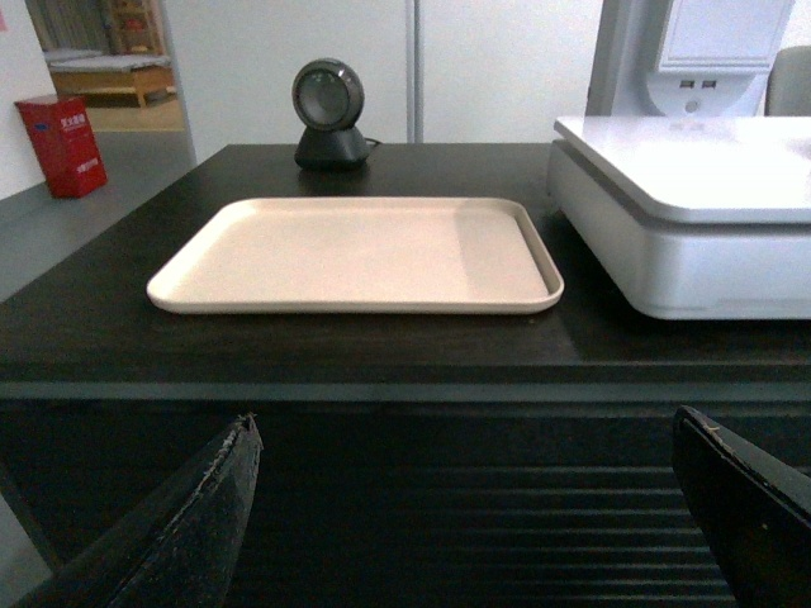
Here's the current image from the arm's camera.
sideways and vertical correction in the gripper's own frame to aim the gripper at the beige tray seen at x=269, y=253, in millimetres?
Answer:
Left 138 millimetres, then down 113 millimetres
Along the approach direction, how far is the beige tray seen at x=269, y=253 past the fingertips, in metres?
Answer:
0.343 metres
